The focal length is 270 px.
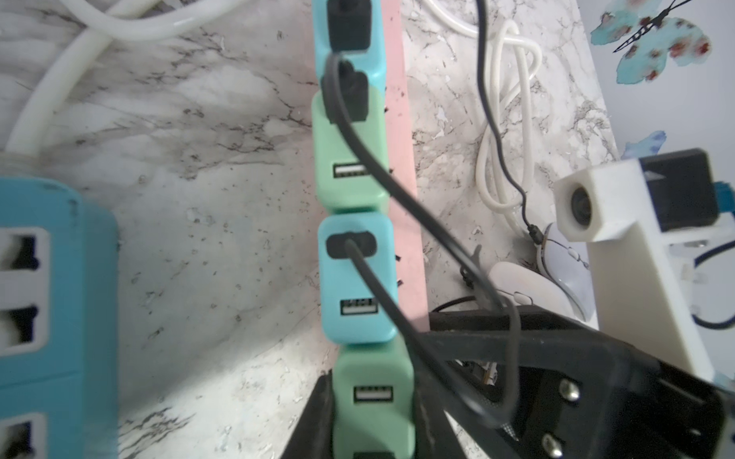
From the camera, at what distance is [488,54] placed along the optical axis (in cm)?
25.8

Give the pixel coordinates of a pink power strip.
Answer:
[405,222]

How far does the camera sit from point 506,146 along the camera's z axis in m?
0.260

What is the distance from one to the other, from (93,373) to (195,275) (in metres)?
0.045

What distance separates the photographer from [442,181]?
0.211 metres

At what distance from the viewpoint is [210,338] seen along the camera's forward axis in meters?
0.122

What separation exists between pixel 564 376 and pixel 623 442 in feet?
0.074

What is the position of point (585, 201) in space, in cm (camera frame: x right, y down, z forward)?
(9.0, -1.1, 11.1)

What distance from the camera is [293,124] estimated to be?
15.6 centimetres

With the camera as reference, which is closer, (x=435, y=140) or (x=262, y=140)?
(x=262, y=140)

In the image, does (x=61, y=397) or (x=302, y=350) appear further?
(x=302, y=350)

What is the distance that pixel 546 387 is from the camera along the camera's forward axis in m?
0.104

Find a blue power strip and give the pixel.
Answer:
(29, 301)

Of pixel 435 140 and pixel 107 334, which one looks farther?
pixel 435 140

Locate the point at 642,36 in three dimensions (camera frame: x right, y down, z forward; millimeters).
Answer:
(409, -270, 405)

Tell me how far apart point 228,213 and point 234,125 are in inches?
1.72

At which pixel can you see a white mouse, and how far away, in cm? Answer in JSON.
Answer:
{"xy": [560, 255], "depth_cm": 24.1}

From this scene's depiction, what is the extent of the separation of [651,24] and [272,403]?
2.104ft

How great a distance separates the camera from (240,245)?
13.3 cm

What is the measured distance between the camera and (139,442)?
0.346ft
